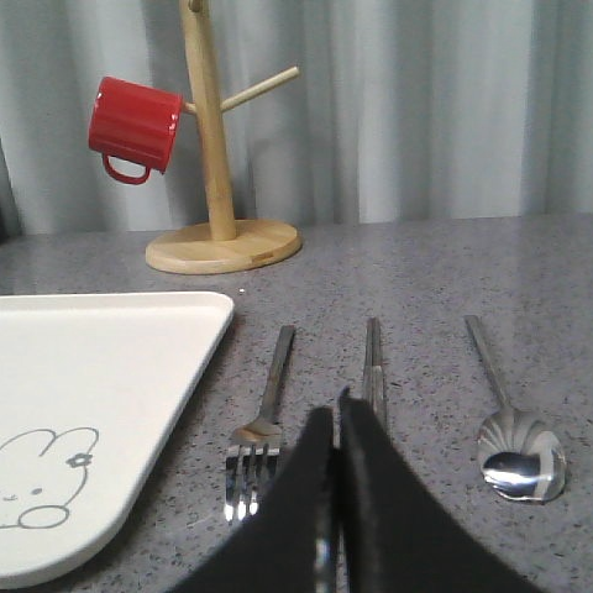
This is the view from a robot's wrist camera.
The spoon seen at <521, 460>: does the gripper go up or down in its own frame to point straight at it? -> down
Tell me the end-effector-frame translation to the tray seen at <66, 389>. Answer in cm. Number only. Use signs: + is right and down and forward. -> [-15.6, 11.1, 20.9]
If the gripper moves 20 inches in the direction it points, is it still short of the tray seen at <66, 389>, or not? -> no
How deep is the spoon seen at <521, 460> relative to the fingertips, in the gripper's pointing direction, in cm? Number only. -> 12.0
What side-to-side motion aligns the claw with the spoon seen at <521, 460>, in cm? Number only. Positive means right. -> 7.8
